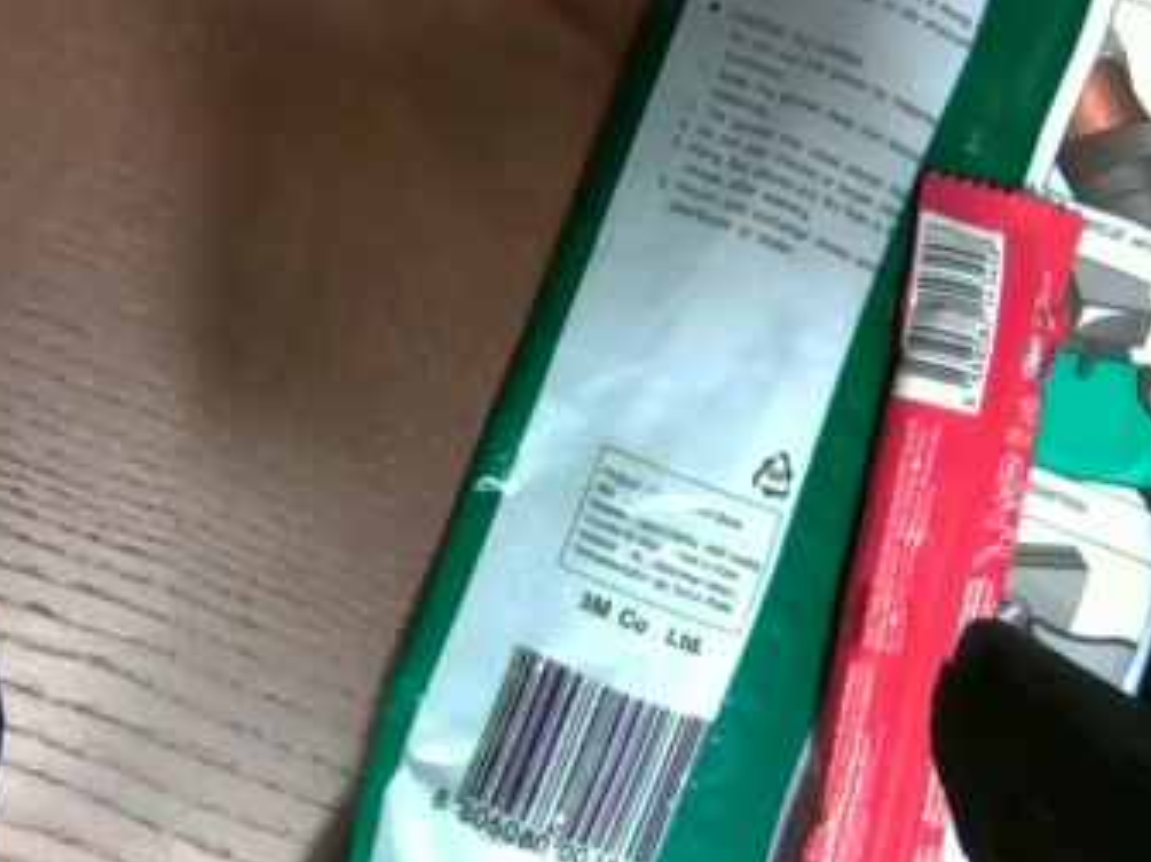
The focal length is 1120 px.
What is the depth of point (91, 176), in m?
0.192
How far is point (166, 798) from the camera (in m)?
0.195
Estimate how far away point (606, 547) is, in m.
0.193
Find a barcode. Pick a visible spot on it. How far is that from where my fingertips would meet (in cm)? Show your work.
Where the fingertips would meet: at (449, 681), depth ≈ 9.5 cm
Barcode: at (541, 767), depth ≈ 19.1 cm
Forward = object depth - fingertip depth = 19.1 - 9.5 = 9.6 cm
Right of the fingertips ≈ 1.5 cm
Down from the fingertips ≈ 4.9 cm
Straight-line distance = √(forward² + right² + down²) = √(9.6² + 1.5² + 4.9²) = 10.9 cm
